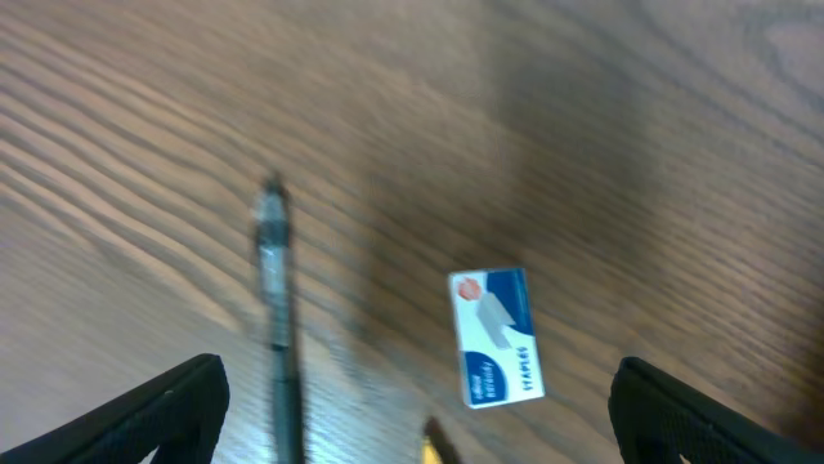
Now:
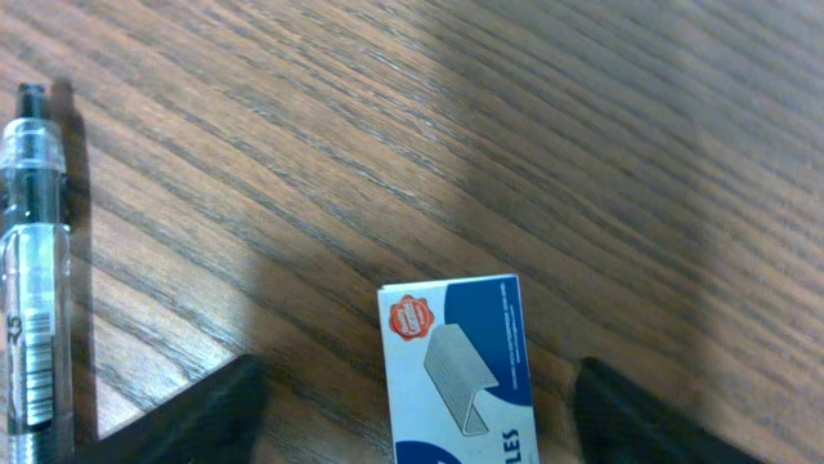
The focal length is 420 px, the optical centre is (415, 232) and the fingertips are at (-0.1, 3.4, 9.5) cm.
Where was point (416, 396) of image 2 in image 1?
[473, 328]
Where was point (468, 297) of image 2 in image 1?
[497, 279]
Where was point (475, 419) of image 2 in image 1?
[503, 340]
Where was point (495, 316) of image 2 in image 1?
[512, 289]
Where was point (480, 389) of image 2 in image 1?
[506, 325]
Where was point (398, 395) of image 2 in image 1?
[464, 328]
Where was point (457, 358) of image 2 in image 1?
[493, 310]
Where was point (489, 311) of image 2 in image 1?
[509, 286]
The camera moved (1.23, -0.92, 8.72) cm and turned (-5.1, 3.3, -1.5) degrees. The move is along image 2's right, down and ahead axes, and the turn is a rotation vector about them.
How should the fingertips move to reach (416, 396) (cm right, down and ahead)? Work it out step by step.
Match in image 1: (473, 328)
Lens distortion: small
With the camera's turn undone = (473, 328) rotated by (5.1, -3.3, 1.5) degrees = (446, 290)
Shift in y = 290 - 396 = -106 px
Pixels from centre = 290 - 232 = 58 px
Depth = (focal length · move down - pixels from centre · move ahead) / shift = (420 · (-0.92) - 58 · 8.72) / (-106) = (-386.4 - 505.76) / (-106) = -892.16 / (-106) = 8.4 cm
Right of the camera = (x - centre x) · depth / focal length = (416 - 415) · 8.4 / 420 = 0.0 cm
Down from the camera = (y - centre y) · depth / focal length = (396 - 232) · 8.4 / 420 = 3.3 cm
Offset = (right, down, depth) - fingertips = (0.0, 3.3, 8.4) - (-0.1, 3.4, 9.5) = (0.1, -0.1, -1.1) cm
If I closed now, would that point be between the fingertips? yes
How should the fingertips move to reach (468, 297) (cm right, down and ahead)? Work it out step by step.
Match in image 1: (497, 279)
Lens distortion: small
With the camera's turn undone = (497, 279) rotated by (5.1, -3.3, 1.5) degrees = (471, 243)
Shift in y = 243 - 297 = -54 px
Pixels from centre = 243 - 232 = 11 px
Depth = (focal length · move down - pixels from centre · move ahead) / shift = (420 · (-0.92) - 11 · 8.72) / (-54) = (-386.4 - 95.92) / (-54) = -482.32 / (-54) = 8.9 cm
Right of the camera = (x - centre x) · depth / focal length = (468 - 415) · 8.9 / 420 = 1.1 cm
Down from the camera = (y - centre y) · depth / focal length = (297 - 232) · 8.9 / 420 = 1.4 cm
Offset = (right, down, depth) - fingertips = (1.1, 1.4, 8.9) - (-0.1, 3.4, 9.5) = (1.2, -2.0, -0.6) cm
If I closed now, would that point be between the fingertips? no
